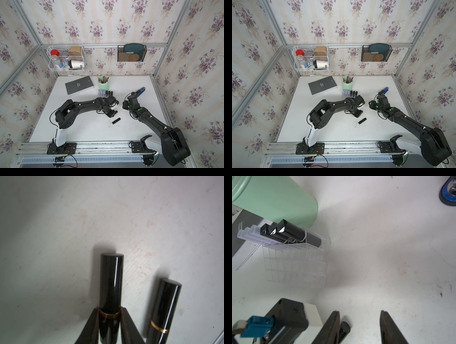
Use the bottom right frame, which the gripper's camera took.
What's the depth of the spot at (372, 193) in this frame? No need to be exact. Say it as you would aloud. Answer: Nine inches.
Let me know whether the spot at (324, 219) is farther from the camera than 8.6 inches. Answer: Yes.
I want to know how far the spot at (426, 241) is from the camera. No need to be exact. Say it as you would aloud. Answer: Six inches.
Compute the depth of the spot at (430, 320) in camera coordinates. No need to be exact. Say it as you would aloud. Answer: Five inches.
